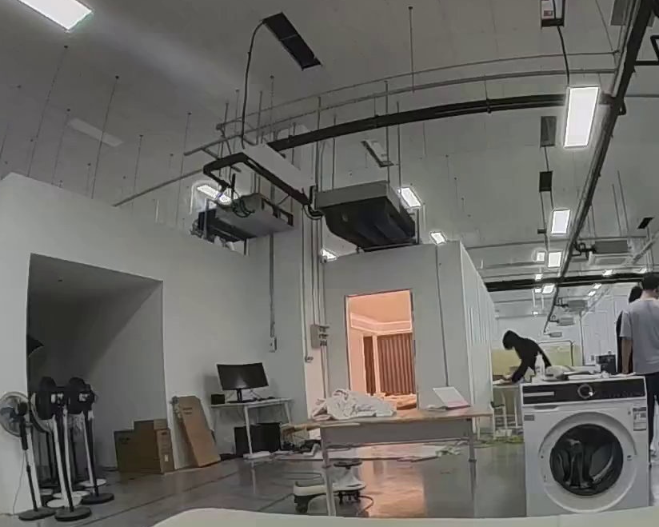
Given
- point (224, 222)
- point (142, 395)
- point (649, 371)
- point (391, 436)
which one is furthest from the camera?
point (224, 222)

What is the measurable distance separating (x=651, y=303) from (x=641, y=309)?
11.9 centimetres

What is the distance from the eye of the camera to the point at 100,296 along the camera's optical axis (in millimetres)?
6052

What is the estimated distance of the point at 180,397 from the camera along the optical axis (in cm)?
543.5

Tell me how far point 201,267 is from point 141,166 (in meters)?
3.369

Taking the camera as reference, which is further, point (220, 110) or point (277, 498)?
point (220, 110)

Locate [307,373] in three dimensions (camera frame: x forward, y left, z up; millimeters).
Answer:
(6835, 361, -1638)

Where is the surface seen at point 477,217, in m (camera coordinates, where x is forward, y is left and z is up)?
(8.779, -2.878, 0.984)

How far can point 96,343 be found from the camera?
606.3 cm

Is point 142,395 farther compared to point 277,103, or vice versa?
point 277,103

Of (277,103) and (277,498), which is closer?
(277,498)

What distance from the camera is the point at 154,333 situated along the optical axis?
5568mm

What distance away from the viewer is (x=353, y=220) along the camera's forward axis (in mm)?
6499

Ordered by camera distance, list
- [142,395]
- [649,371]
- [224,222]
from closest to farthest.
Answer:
[649,371]
[142,395]
[224,222]

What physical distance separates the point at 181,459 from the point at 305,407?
210.8 cm

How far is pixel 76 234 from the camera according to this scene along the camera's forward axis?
15.409 ft

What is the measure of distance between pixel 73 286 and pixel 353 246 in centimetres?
453.3

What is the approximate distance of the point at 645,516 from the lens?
0.641m

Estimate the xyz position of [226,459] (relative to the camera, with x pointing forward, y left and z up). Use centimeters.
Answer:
(572.8, 149.9, -251.7)

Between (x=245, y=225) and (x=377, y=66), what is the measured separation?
2.944m

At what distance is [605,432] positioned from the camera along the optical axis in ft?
5.416

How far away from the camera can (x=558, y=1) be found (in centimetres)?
460.8

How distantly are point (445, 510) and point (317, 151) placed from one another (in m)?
5.751
